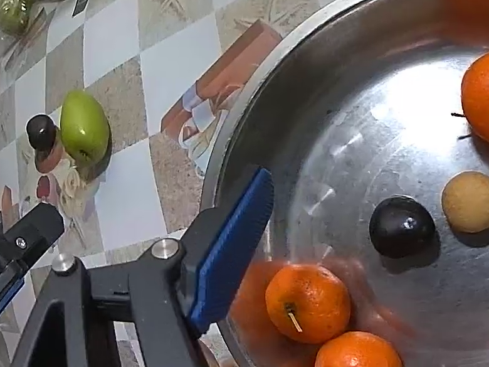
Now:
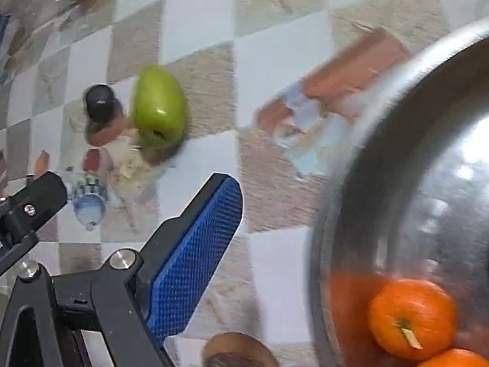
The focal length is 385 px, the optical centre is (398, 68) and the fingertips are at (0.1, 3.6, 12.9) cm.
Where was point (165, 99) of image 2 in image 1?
[86, 120]
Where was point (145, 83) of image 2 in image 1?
[67, 108]
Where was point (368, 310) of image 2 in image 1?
[265, 297]
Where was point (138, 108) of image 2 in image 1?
[63, 131]
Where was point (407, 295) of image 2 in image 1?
[293, 279]
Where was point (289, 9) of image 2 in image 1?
[183, 16]
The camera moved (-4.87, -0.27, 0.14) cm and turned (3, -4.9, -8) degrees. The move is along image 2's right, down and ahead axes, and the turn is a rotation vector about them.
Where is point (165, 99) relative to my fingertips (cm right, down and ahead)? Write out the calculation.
In image 1: (86, 120)
Lens distortion: too large to triangulate
Depth by eye ≈ 19.4 cm
Right of the camera ≈ -13.6 cm
Down from the camera ≈ 1.8 cm
Offset = (right, down, depth) − fingertips = (-13.6, 1.8, 19.4) − (0.1, 3.6, 12.9) = (-13.7, -1.8, 6.5) cm
Would closing now pinch that exact spot? no
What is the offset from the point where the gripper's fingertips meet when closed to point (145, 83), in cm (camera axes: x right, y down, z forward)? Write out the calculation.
In image 1: (67, 108)
Lens distortion: too large to triangulate
Depth by eye ≈ 19.6 cm
Right of the camera ≈ -15.3 cm
Down from the camera ≈ 0.9 cm
Offset = (right, down, depth) − fingertips = (-15.3, 0.9, 19.6) − (0.1, 3.6, 12.9) = (-15.4, -2.7, 6.7) cm
Would closing now pinch that exact spot? no
